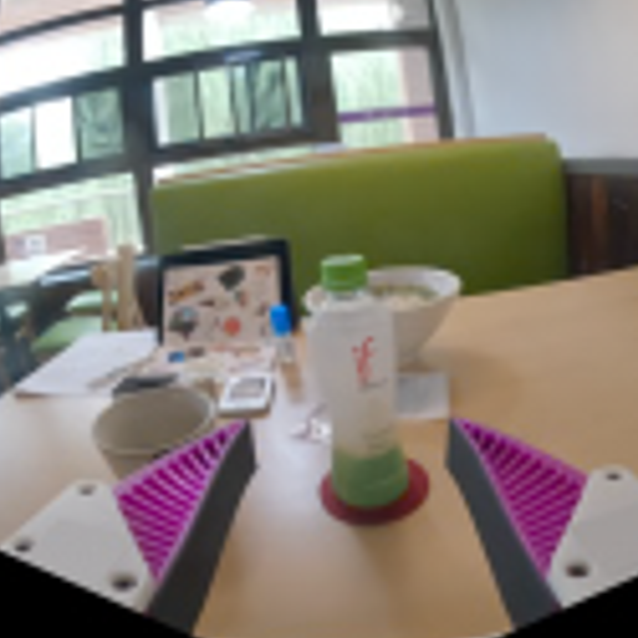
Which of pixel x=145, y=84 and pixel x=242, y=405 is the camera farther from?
pixel x=145, y=84
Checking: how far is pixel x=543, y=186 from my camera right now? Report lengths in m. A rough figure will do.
1.2 m or so.
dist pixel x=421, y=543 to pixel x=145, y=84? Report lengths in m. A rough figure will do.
3.4 m or so.
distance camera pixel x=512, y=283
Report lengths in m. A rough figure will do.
Around 1.3 m.
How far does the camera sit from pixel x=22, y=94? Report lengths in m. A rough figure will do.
About 2.6 m from the camera.
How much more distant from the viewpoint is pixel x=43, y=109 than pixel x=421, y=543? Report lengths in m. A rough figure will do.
Roughly 2.4 m.
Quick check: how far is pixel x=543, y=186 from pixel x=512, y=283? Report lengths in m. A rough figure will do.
It comes to 0.3 m.
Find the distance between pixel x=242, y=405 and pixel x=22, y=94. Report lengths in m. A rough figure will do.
Best guess: 3.5 m.
